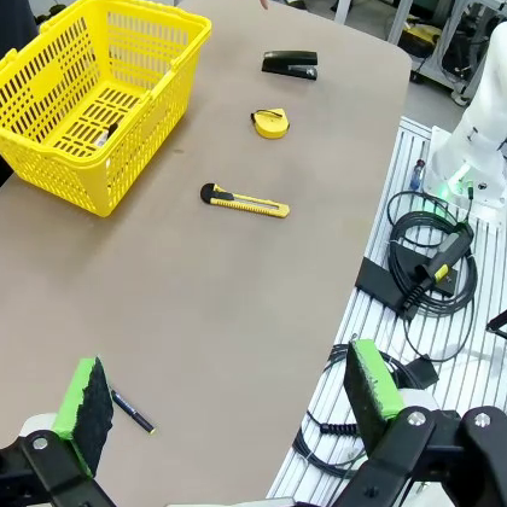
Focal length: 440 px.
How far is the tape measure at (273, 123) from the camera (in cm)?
81.5
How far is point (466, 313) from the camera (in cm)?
75.8
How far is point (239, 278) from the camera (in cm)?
63.7
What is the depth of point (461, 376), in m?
0.691
